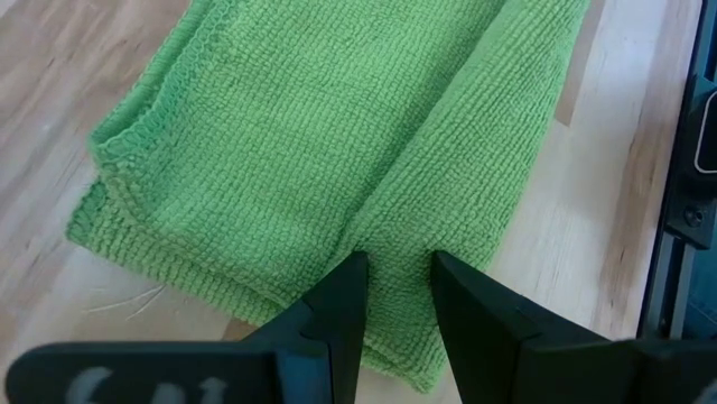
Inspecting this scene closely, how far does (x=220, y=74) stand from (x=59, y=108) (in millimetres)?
42

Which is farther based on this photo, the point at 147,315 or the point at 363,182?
the point at 363,182

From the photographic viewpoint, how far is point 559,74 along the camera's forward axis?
5.20 inches

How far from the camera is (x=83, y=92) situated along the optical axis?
9.6 cm

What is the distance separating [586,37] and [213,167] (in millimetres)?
151

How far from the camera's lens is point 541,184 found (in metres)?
0.13

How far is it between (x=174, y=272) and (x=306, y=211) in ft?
0.13

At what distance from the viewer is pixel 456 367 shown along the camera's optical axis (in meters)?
0.09

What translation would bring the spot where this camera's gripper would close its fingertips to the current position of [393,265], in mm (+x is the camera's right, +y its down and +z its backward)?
(0, -1, 0)

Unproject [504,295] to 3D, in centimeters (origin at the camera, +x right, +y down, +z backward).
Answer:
(3.0, 1.9, -7.5)

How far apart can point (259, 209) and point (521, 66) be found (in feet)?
0.32

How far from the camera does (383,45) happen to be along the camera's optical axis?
0.406 ft

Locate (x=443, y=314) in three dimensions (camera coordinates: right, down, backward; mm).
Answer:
(21, 28, -94)

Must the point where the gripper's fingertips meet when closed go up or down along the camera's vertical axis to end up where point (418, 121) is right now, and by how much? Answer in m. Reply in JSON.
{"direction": "up", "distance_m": 0.048}

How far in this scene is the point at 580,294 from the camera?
0.431 ft

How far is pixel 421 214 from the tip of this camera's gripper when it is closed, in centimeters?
1.8

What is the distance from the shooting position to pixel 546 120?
0.13 m

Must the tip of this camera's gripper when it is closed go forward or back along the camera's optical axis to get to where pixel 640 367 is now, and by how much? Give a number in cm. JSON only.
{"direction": "back", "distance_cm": 7.4}

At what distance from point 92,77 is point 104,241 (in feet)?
0.14

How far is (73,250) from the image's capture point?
0.09 metres

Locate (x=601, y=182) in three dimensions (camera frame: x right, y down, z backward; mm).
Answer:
(93, -9, -139)

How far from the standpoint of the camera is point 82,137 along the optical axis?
95mm

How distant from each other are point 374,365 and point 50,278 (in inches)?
3.53

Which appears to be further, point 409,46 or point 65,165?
point 409,46

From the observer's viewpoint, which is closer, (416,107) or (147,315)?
(147,315)
